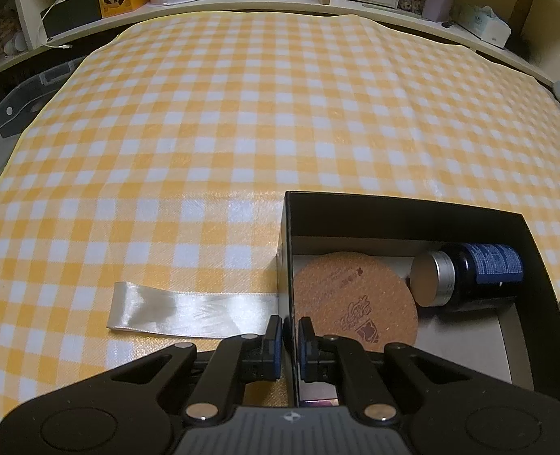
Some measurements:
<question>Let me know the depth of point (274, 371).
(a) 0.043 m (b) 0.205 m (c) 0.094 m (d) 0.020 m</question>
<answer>(c) 0.094 m</answer>
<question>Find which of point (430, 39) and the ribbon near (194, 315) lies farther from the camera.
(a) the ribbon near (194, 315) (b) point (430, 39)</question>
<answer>(b) point (430, 39)</answer>
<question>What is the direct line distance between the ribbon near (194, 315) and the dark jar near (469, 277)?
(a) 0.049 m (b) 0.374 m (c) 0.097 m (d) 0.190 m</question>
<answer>(d) 0.190 m</answer>
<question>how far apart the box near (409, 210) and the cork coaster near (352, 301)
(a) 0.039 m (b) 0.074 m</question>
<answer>(b) 0.074 m</answer>
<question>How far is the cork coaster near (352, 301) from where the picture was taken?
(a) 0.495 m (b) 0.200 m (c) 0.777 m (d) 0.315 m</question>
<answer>(b) 0.200 m</answer>
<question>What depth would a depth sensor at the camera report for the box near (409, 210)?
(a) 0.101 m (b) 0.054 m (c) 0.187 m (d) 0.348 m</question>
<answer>(c) 0.187 m</answer>
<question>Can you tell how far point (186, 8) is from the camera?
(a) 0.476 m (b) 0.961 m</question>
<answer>(a) 0.476 m</answer>
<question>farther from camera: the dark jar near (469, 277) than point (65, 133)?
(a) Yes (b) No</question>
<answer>(b) No</answer>
